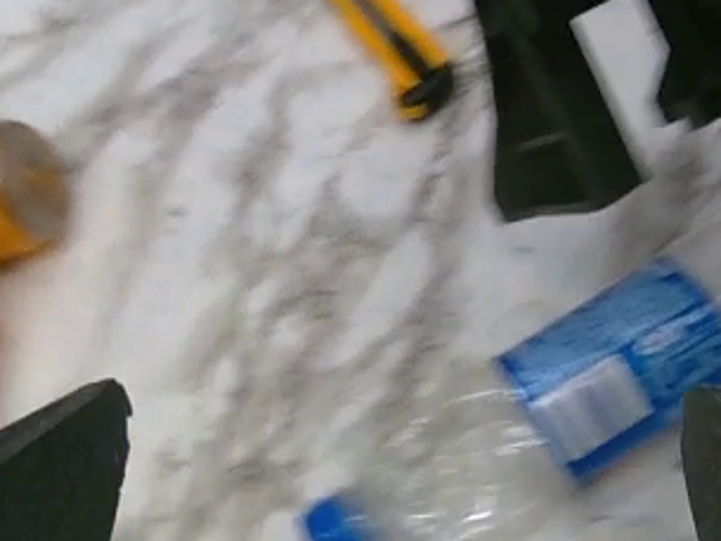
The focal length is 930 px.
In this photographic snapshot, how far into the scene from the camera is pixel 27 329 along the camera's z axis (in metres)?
0.462

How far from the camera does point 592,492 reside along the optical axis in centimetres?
35.2

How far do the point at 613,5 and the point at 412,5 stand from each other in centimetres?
11.0

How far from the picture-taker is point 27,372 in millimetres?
449

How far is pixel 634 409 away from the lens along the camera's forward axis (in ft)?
1.045

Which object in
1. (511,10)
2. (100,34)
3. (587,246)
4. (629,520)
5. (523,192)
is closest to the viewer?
(511,10)

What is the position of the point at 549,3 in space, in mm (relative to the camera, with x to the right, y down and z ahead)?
(51, -72, 246)

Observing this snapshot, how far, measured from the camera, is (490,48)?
27.2 centimetres

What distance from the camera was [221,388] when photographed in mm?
418

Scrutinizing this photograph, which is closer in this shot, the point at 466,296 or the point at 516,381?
the point at 516,381

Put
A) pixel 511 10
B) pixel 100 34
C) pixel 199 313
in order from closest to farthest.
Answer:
1. pixel 511 10
2. pixel 199 313
3. pixel 100 34

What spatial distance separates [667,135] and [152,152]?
26.7 cm

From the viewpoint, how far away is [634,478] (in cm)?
35.0

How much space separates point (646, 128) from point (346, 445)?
0.206m

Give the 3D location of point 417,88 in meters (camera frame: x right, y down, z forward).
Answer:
(0.029, -0.090, 0.461)

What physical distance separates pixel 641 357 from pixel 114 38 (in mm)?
383

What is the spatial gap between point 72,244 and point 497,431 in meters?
0.242

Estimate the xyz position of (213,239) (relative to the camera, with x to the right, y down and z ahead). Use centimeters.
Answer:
(-7.1, -1.5, 46.4)

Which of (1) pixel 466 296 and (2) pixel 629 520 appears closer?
(2) pixel 629 520

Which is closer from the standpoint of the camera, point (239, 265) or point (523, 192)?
point (523, 192)

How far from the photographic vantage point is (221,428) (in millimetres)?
407

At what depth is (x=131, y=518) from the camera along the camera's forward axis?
0.395 meters

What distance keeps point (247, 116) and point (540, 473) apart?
0.825ft
